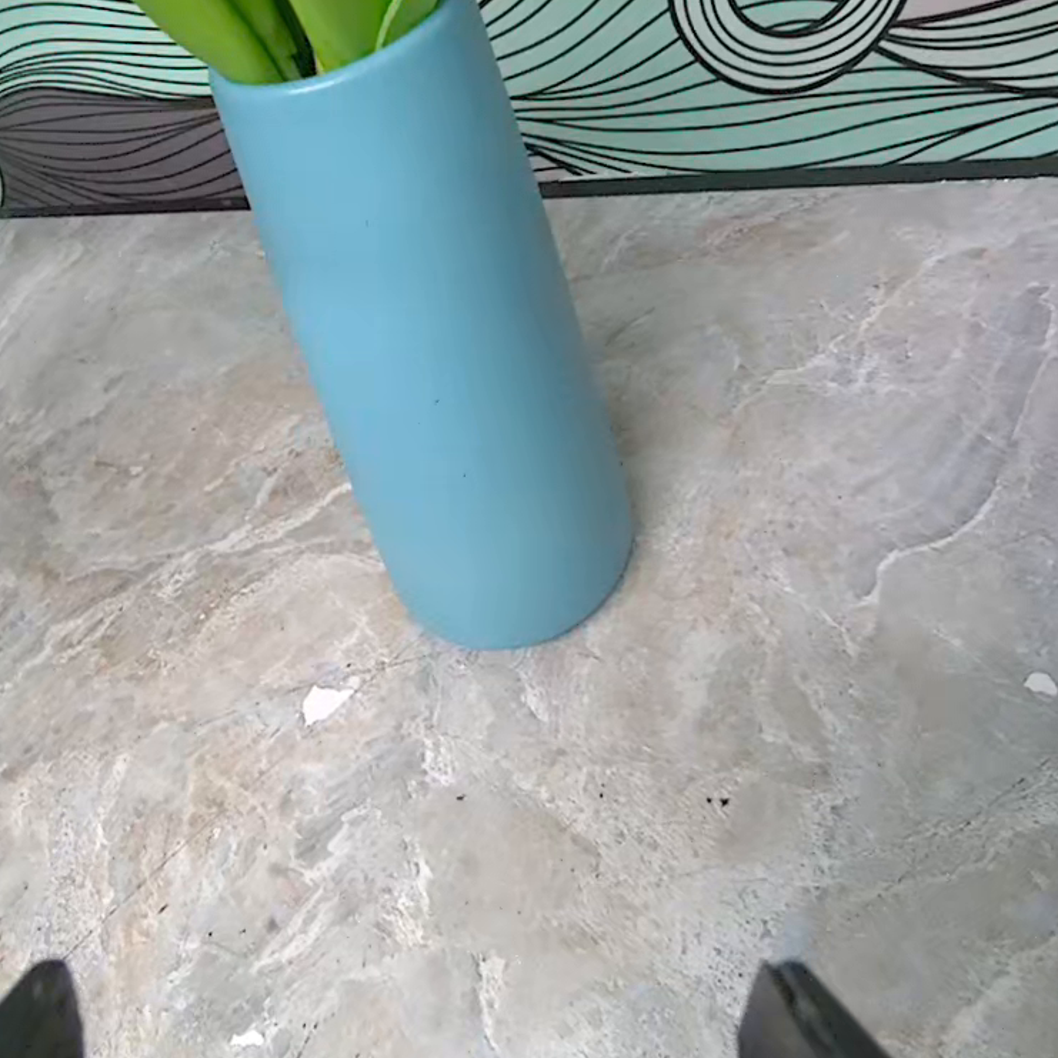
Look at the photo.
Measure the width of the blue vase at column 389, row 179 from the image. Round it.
Around 0.08 meters.
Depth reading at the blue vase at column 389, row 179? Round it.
Around 0.25 meters.
